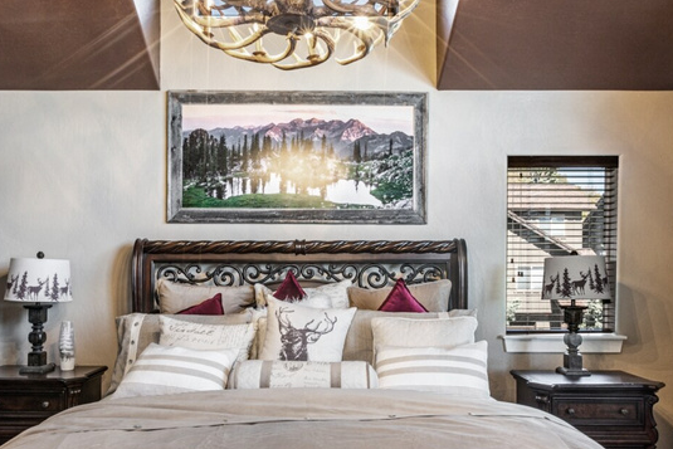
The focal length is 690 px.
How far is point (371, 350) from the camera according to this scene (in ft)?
11.3

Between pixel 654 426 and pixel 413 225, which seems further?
pixel 413 225

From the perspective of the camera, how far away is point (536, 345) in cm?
422

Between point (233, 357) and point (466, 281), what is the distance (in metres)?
1.59

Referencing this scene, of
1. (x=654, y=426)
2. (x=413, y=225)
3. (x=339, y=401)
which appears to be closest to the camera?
(x=339, y=401)

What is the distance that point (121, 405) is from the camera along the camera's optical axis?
2531mm

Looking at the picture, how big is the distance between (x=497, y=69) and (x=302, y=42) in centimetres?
116

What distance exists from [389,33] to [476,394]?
1.58 meters

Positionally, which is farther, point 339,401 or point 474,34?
point 474,34

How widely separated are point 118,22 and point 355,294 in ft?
6.52

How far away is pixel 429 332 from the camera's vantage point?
3325 millimetres

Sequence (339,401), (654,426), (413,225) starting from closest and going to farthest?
(339,401), (654,426), (413,225)

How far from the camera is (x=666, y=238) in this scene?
4.33 meters

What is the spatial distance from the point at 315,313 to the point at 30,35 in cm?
222

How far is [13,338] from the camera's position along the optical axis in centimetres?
416

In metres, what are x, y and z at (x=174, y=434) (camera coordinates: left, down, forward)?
(0.52, 0.67, 2.14)

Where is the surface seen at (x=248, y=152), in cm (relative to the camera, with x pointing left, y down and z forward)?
(54, -43, 429)

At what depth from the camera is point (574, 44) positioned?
159 inches

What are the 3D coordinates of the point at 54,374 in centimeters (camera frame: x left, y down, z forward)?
(156, 83, 373)

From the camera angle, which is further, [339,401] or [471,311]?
[471,311]

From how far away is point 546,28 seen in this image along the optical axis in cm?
394

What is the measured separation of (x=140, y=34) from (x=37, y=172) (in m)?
1.09

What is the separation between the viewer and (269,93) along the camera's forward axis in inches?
169
